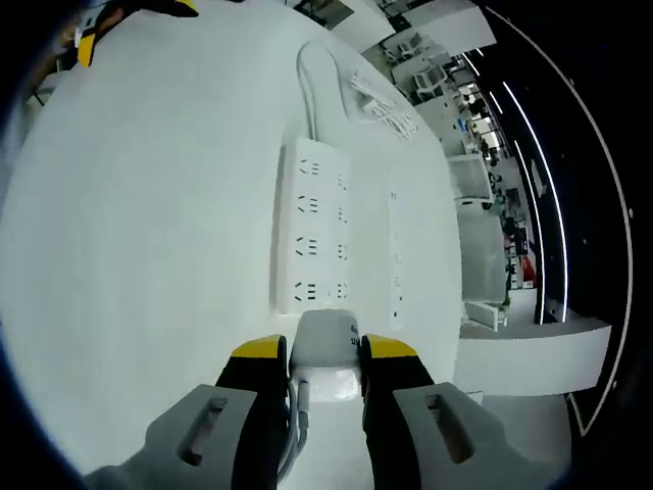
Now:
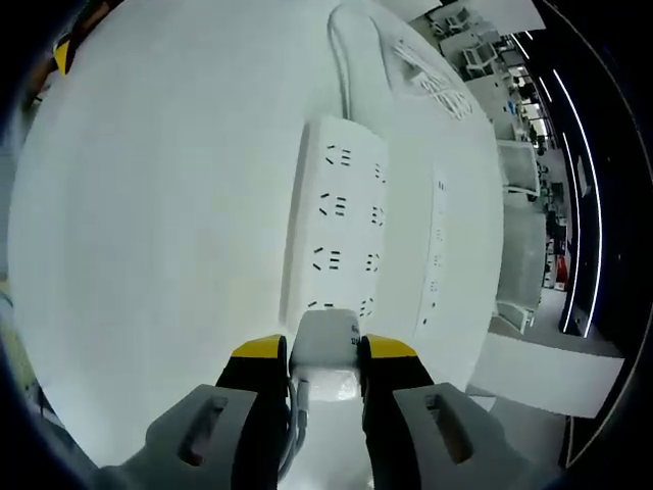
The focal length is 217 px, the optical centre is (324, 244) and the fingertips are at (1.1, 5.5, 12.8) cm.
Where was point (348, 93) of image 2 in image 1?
[313, 120]
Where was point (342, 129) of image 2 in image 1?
[312, 146]
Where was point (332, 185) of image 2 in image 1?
[306, 189]
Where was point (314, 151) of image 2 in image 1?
[291, 165]
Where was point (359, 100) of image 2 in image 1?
[322, 126]
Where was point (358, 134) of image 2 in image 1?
[324, 151]
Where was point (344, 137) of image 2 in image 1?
[313, 153]
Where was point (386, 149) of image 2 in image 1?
[346, 163]
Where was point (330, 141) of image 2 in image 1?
[302, 156]
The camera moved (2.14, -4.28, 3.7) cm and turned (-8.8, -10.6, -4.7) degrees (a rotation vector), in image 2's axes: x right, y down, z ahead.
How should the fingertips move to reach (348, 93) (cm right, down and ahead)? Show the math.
Same point in image 1: (313, 120)
Lens distortion: too large to triangulate
Depth ≈ 21.1 cm
Right of the camera ≈ 2.9 cm
Down from the camera ≈ -17.9 cm
From the fingertips = (right, down, depth) - fingertips = (2.9, -17.9, 21.1) - (1.1, 5.5, 12.8) = (1.8, -23.4, 8.3) cm
Between the fingers? no
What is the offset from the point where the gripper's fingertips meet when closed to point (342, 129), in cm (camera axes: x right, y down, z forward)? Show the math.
Same point in image 1: (312, 146)
Lens distortion: too large to triangulate
Depth ≈ 18.0 cm
Right of the camera ≈ 1.7 cm
Down from the camera ≈ -10.6 cm
From the fingertips = (right, down, depth) - fingertips = (1.7, -10.6, 18.0) - (1.1, 5.5, 12.8) = (0.6, -16.1, 5.2) cm
Between the fingers? no
